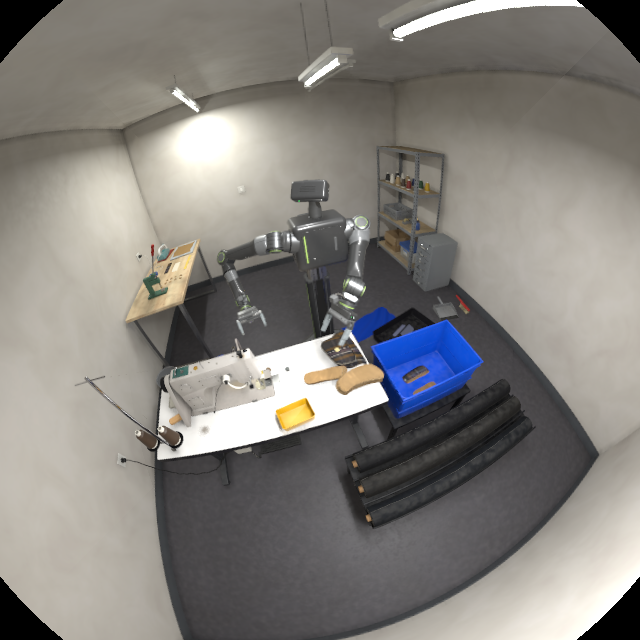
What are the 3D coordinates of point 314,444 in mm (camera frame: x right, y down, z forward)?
(-41, 928, 1683)

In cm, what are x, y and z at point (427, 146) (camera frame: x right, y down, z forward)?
(130.7, -211.0, 229.0)

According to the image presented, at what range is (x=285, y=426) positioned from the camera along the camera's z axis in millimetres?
1051

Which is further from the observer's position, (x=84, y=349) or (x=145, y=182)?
(x=145, y=182)

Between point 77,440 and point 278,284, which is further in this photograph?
point 278,284

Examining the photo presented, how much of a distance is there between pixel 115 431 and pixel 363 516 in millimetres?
1790

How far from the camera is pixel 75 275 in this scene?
43.92 inches

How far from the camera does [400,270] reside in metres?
3.217

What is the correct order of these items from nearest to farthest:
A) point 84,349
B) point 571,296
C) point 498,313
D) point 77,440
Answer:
point 77,440, point 84,349, point 571,296, point 498,313

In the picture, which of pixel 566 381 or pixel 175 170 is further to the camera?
pixel 175 170

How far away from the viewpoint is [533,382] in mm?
1714

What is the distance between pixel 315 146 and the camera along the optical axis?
2.632m

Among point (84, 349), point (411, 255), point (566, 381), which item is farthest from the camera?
point (411, 255)

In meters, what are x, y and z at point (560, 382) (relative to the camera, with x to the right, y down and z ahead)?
(2.206, 0.573, 1.447)

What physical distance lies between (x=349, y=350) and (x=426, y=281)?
1919mm

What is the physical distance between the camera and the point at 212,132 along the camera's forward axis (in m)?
2.139

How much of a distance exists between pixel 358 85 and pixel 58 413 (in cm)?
427.6

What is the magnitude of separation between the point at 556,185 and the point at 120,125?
4.207m

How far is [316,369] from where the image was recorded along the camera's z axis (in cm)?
127.6

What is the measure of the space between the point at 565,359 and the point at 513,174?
168.0cm

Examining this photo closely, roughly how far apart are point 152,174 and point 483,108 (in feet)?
12.089

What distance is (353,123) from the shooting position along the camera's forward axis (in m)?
2.516

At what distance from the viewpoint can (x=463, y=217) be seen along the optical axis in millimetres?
2259
